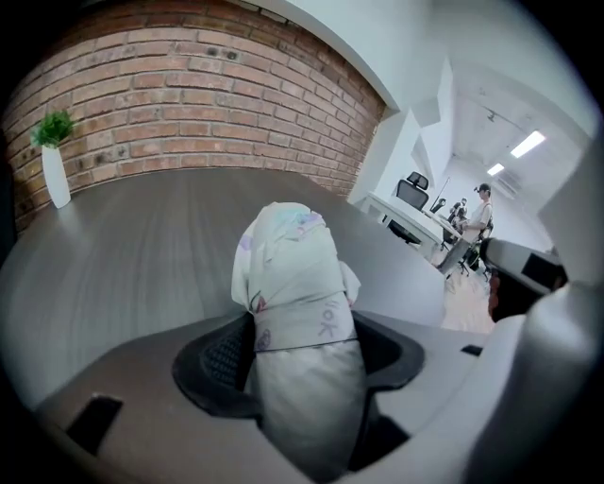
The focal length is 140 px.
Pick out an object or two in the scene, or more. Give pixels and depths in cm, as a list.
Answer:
- folded umbrella (289, 275): 9.5 cm

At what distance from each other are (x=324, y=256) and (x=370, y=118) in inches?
49.14

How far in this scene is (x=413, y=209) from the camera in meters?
1.21

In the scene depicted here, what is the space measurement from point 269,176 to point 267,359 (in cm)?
61.4

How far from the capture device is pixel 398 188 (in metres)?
1.85

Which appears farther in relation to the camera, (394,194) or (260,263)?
(394,194)

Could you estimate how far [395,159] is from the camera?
3.149 feet

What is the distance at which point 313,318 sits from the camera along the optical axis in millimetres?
81

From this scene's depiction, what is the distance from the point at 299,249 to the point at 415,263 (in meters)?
0.40

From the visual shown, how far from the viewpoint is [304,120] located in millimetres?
588

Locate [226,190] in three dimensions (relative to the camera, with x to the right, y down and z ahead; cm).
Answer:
(-21.3, -14.4, 36.0)

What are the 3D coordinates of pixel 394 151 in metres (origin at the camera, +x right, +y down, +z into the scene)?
(0.729, -0.708, 0.891)

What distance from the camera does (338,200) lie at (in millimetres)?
548

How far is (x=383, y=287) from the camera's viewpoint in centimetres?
22.9

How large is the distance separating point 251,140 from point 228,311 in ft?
2.17

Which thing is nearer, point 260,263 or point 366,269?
point 260,263

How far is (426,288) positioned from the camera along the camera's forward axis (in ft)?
0.85
